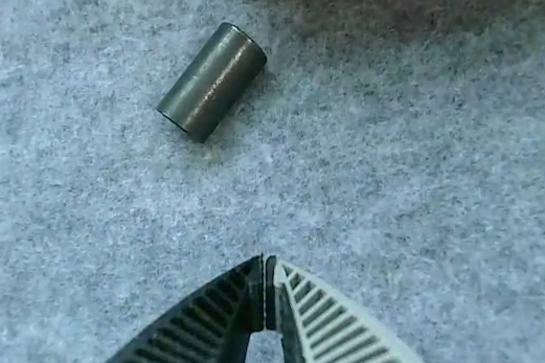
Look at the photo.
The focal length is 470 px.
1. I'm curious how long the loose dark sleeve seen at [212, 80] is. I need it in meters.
~0.033 m
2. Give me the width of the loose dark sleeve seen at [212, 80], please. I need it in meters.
~0.017 m
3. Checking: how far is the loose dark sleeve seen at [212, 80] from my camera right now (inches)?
~5.4 in
